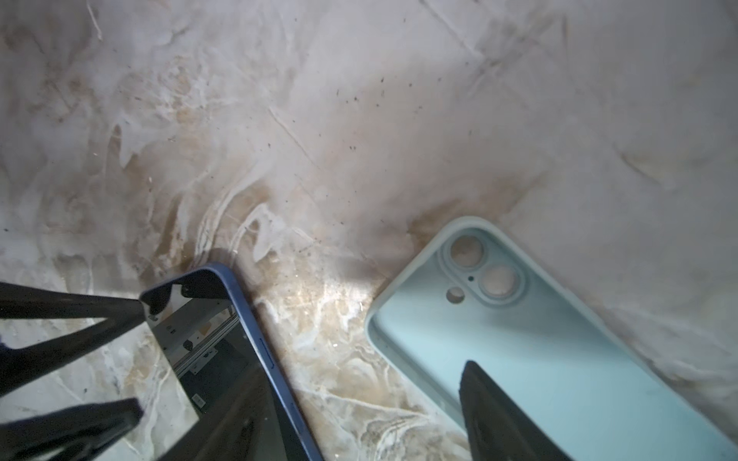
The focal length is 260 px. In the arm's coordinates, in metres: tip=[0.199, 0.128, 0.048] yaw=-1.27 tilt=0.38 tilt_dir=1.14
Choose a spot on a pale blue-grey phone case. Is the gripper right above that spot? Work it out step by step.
Pale blue-grey phone case: at (603, 407)
Spot straight below the gripper: (382, 322)
Offset right in the picture ≈ 0.097 m
Offset up in the picture ≈ -0.026 m
Picture right, in the arm's axes = (cos(yaw), sin(yaw)) = (cos(-1.27), sin(-1.27)) = (0.296, -0.955)
Picture up, in the arm's axes = (-sin(yaw), cos(yaw)) = (0.955, 0.296)
Move = offset right × picture right + offset up × picture up = 0.097 × (0.296, -0.955) + (-0.026) × (0.955, 0.296) = (0.004, -0.100) m
Target = tip + move = (0.199, 0.128) + (0.004, -0.100) = (0.203, 0.028) m
Length of the move = √(0.004² + (-0.100)²) = 0.100 m
Lined up (within 0.02 m)? 0.100 ≥ 0.02, so no
